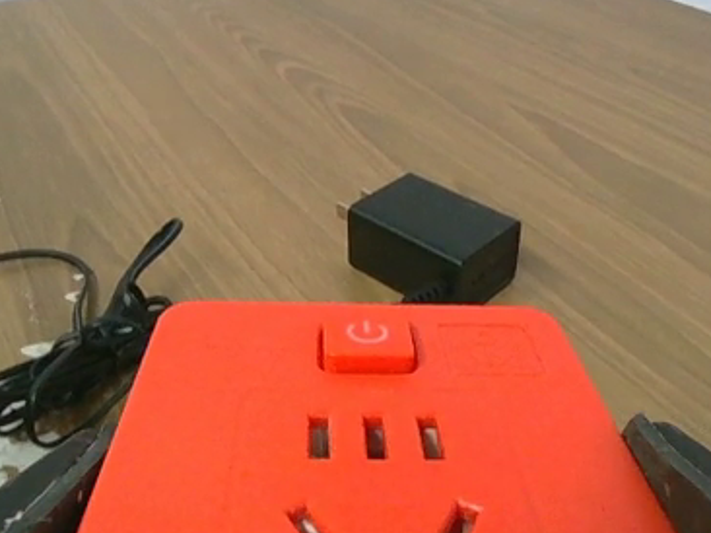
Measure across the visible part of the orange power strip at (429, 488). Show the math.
True size: about 5.8 cm
Opposite edges: (96, 488), (647, 488)
Size in the image = 647 - 96 = 551 px
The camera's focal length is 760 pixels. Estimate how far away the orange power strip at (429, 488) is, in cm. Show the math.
Distance = focal length * true size / size in the image = 760 * 5.8 / 551 = 8.0 cm
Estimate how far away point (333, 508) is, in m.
0.076
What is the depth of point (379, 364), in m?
0.093
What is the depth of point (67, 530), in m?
0.073
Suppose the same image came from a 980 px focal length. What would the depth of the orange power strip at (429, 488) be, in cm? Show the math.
Distance = focal length * true size / size in the image = 980 * 5.8 / 551 = 10.3 cm
